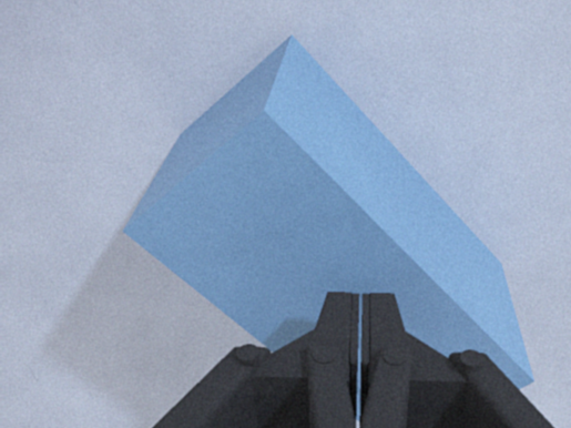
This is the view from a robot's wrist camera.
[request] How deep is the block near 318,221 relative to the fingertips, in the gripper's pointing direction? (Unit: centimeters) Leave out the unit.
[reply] 1.0
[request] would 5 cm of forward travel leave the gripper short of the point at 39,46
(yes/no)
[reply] yes
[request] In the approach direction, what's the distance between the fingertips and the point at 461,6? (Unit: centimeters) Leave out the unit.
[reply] 6.4
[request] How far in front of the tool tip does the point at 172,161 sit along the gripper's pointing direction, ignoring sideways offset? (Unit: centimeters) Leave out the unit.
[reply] 3.6
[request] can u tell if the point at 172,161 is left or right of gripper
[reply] left
